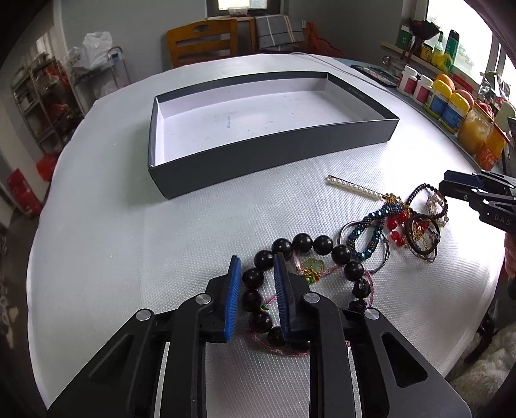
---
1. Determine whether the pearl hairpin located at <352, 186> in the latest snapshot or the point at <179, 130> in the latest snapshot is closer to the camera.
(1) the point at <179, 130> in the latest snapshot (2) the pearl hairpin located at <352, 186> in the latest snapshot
(2)
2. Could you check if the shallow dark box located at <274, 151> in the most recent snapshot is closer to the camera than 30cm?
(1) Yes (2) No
(1)
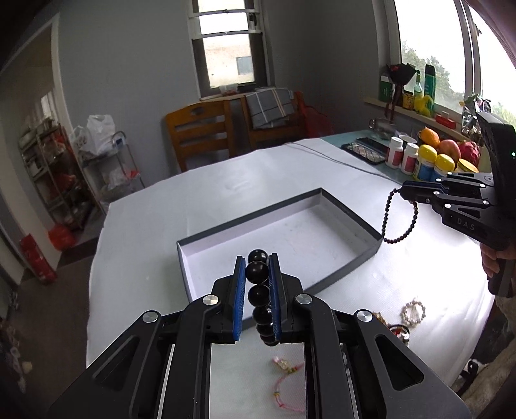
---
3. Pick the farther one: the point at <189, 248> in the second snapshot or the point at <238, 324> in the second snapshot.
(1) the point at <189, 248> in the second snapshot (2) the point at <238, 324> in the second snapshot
(1)
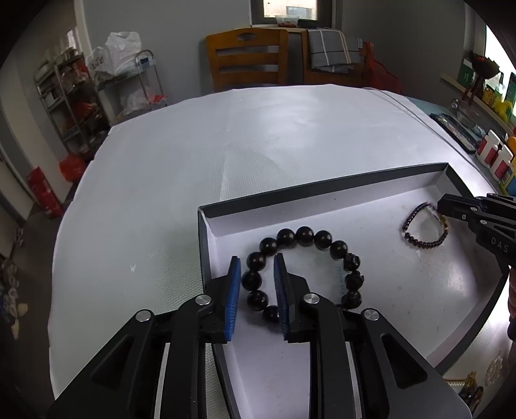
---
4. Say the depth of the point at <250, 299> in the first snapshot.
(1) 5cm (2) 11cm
(2)
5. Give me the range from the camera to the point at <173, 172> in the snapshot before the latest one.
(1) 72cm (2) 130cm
(2)
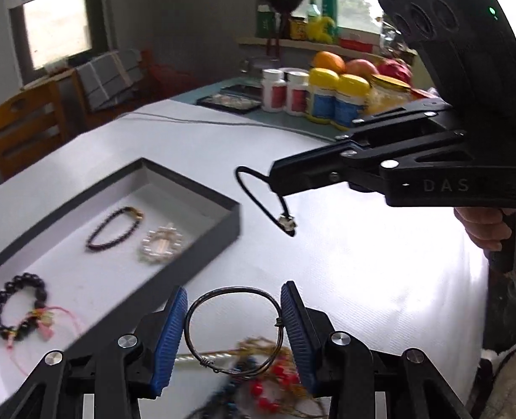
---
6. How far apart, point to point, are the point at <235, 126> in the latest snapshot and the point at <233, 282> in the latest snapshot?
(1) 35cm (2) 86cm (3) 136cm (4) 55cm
(1)
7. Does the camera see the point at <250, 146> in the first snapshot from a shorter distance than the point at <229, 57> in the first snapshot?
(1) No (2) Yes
(2)
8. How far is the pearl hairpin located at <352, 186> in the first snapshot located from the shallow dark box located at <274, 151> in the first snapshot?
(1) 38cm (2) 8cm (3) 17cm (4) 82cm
(2)
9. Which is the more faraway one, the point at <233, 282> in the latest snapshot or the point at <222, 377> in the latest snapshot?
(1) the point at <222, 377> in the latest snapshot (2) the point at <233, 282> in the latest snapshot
(2)
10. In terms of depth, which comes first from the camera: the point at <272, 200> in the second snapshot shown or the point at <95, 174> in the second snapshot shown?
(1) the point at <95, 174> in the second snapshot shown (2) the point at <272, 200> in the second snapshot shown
(2)
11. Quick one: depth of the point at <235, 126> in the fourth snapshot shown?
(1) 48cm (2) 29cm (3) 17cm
(1)
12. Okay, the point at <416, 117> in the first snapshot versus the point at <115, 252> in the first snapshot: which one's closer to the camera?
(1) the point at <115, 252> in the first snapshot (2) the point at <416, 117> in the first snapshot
(1)
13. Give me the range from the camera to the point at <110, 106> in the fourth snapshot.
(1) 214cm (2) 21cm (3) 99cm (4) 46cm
(3)
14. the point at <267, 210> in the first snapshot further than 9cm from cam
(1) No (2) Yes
(2)
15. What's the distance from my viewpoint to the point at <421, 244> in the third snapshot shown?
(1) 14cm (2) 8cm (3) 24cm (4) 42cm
(1)
